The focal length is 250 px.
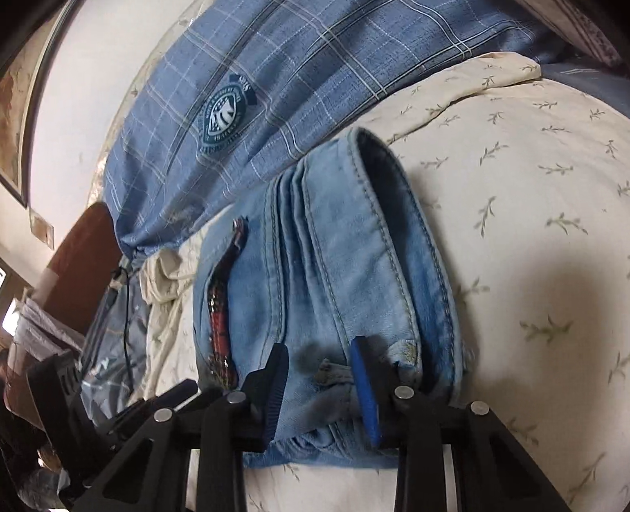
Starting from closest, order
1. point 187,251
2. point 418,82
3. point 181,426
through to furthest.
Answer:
point 181,426, point 418,82, point 187,251

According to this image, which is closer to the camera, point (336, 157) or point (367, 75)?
point (336, 157)

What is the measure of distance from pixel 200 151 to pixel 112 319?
0.467 meters

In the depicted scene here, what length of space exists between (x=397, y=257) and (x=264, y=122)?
0.359 meters

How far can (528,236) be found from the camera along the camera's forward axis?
3.75 inches

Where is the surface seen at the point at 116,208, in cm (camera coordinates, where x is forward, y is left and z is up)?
(52.1, 53.8, 14.7)

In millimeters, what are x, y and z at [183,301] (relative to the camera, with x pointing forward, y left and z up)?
(457, 267, -86)

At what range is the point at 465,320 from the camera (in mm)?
107

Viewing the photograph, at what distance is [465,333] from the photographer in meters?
0.103

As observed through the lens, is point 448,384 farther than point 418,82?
No

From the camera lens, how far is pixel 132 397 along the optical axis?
325 mm

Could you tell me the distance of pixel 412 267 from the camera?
12.1cm

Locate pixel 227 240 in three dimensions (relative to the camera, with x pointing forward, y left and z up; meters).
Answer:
(0.183, 0.066, 0.013)

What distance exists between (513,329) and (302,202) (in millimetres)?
137

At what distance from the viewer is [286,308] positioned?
0.446 ft

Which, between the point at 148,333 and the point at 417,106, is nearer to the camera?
the point at 417,106

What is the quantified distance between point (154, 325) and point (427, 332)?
52.5 cm

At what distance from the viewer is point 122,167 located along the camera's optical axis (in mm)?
475

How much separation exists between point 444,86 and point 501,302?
250 mm

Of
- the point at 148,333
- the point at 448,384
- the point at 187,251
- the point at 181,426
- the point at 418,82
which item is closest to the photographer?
the point at 181,426

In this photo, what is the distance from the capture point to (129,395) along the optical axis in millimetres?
337

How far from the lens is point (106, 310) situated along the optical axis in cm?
51.8

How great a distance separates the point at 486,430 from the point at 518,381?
42mm
